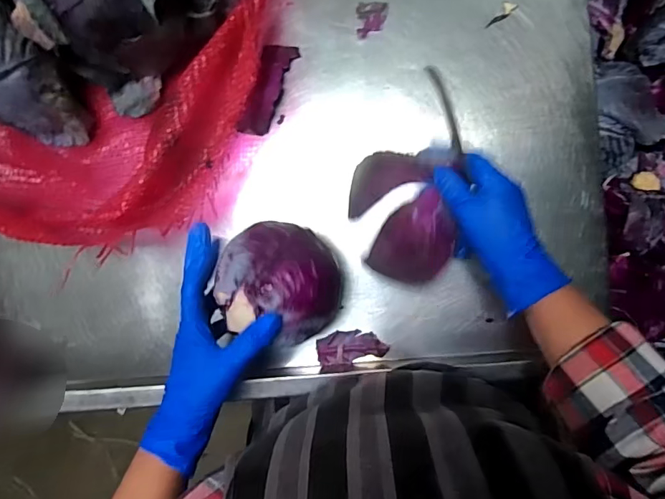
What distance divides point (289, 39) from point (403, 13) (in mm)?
124

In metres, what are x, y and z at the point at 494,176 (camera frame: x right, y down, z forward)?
(0.143, -0.065, 0.402)

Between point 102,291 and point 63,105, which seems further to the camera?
point 102,291

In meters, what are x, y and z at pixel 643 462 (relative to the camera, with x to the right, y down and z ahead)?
(0.211, 0.145, 0.309)

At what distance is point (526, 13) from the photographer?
463mm

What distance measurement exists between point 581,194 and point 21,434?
1.53 metres

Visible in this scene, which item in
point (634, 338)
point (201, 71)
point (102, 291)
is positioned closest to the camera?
point (634, 338)

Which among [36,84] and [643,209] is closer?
[36,84]

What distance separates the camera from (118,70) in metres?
0.45

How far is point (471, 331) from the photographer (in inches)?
18.98

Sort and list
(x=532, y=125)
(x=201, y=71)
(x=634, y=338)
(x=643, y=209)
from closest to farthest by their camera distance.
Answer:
1. (x=634, y=338)
2. (x=201, y=71)
3. (x=532, y=125)
4. (x=643, y=209)

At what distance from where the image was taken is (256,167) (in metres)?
0.50

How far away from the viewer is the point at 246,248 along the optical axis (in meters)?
0.40

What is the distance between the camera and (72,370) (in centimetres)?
52.5

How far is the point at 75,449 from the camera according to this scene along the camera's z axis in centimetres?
134.2

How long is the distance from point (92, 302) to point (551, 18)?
584mm

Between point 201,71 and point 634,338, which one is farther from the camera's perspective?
point 201,71

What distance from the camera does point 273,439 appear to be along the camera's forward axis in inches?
11.29

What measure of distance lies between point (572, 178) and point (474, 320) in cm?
17.6

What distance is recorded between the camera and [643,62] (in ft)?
2.13

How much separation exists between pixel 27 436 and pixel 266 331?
1.32 m

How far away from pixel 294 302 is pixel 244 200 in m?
0.17

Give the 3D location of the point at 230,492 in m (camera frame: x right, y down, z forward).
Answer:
(-0.055, 0.130, 0.244)
